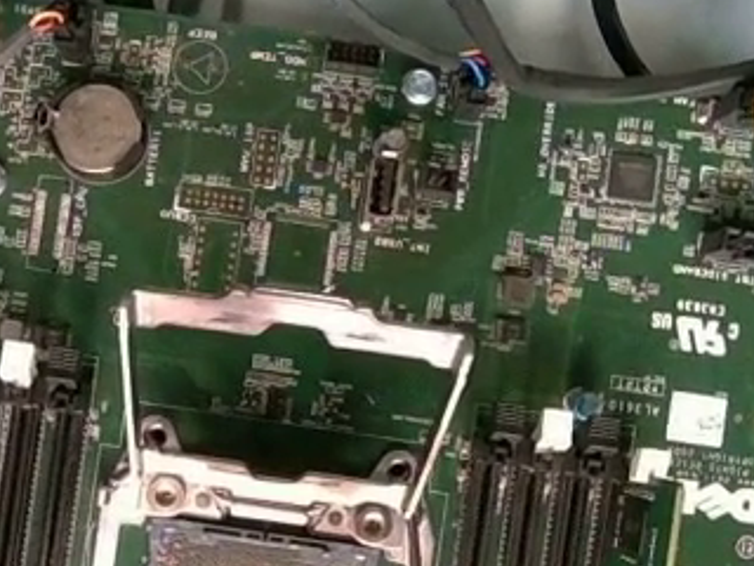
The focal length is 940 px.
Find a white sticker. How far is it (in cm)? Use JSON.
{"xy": [696, 416], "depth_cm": 21.3}
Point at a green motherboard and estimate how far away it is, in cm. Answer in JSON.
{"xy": [649, 291], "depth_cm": 21.4}
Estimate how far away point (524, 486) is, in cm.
20.8
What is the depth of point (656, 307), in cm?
21.4
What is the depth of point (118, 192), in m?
0.213
